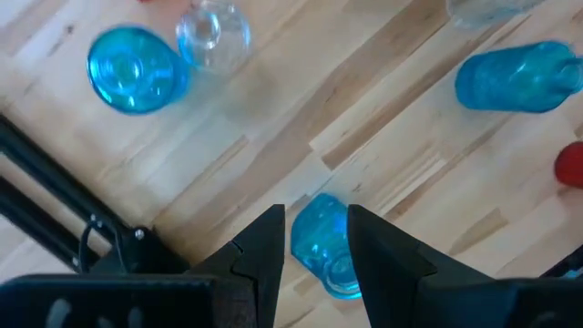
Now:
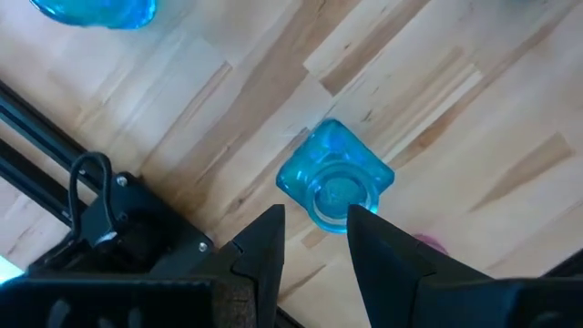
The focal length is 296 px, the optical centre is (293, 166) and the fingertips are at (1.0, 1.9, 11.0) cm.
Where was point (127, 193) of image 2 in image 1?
[140, 244]
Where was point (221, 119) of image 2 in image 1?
[234, 183]
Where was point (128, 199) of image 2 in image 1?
[141, 249]
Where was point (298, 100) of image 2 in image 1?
[302, 172]
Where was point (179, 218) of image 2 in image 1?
[188, 265]
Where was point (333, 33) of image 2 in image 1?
[335, 122]
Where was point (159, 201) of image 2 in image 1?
[170, 251]
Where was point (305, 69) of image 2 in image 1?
[310, 147]
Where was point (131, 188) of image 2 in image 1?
[145, 239]
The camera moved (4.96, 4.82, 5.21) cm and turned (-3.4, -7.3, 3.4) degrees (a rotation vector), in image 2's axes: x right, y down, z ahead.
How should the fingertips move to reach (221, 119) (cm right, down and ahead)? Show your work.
Same point in image 1: (234, 183)
Lens distortion: small
Without the rotation = (234, 183) rotated by (3.4, 7.3, -3.4) degrees = (273, 168)
Parallax in x = 273 - 221 = 52 px
Pixels from centre = 273 - 293 = -20 px
Depth = (focal length * move right - pixels from centre * move ahead) / parallax = (296 * 4.96 - (-20) * 5.21) / 52 = (1468.16 - (-104.2)) / 52 = 1572.36 / 52 = 30.2 cm
Right of the camera = (x - centre x) * depth / focal length = (221 - 293) * 30.2 / 296 = -7.3 cm
Down from the camera = (y - centre y) * depth / focal length = (119 - 166) * 30.2 / 296 = -4.8 cm
From the fingertips = (right, down, depth) - fingertips = (-7.3, -4.8, 30.2) - (1.0, 1.9, 11.0) = (-8.3, -6.7, 19.2) cm
Would the fingertips close on that exact spot? no
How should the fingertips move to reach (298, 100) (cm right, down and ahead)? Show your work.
Same point in image 1: (302, 172)
Lens distortion: small
Without the rotation = (302, 172) rotated by (3.4, 7.3, -3.4) degrees = (340, 153)
Parallax in y = 153 - 100 = 53 px
Pixels from centre = 153 - 166 = -13 px
Depth = (focal length * move down - pixels from centre * move ahead) / parallax = (296 * 4.82 - (-13) * 5.21) / 53 = (1426.72 - (-67.73)) / 53 = 1494.45 / 53 = 28.2 cm
Right of the camera = (x - centre x) * depth / focal length = (298 - 293) * 28.2 / 296 = 0.5 cm
Down from the camera = (y - centre y) * depth / focal length = (100 - 166) * 28.2 / 296 = -6.3 cm
From the fingertips = (right, down, depth) - fingertips = (0.5, -6.3, 28.2) - (1.0, 1.9, 11.0) = (-0.5, -8.2, 17.2) cm
Would the fingertips close on that exact spot? no
